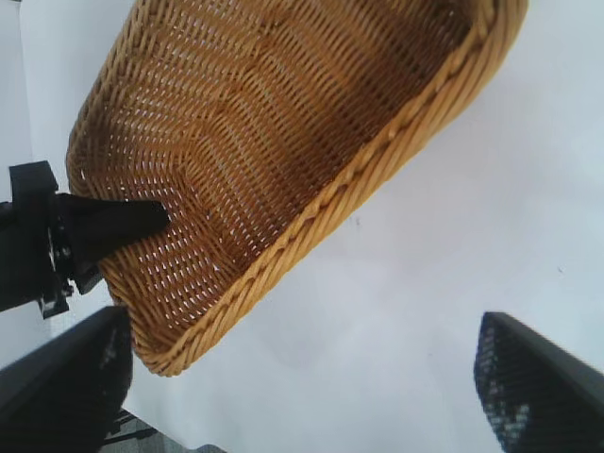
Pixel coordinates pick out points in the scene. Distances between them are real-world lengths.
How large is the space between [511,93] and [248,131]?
7.79 inches

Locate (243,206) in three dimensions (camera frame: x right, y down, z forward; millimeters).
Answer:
(-52, -8, 383)

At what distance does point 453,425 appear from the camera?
0.960 ft

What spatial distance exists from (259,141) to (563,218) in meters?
0.218

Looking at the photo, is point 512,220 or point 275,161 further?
point 275,161

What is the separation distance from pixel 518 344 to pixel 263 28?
0.302m

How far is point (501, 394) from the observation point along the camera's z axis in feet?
0.354

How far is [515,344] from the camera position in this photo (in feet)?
0.335

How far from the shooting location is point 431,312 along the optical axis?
0.290 m

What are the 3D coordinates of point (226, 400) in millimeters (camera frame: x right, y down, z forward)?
(-75, 171, 446)

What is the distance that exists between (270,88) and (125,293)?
7.02 inches

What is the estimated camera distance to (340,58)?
31.4 cm

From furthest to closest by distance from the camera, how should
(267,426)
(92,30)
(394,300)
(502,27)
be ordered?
(92,30)
(267,426)
(394,300)
(502,27)

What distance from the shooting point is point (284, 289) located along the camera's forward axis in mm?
373

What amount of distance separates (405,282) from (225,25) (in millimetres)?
214

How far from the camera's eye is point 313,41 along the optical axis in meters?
0.326

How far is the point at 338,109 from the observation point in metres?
0.319

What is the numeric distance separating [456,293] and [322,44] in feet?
0.598

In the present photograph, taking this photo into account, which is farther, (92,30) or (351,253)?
(92,30)

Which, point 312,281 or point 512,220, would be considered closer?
point 512,220

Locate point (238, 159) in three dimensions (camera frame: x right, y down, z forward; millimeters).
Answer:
(-56, -46, 385)

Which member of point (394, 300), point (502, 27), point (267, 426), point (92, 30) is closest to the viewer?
point (502, 27)

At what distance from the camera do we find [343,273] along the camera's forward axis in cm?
33.3
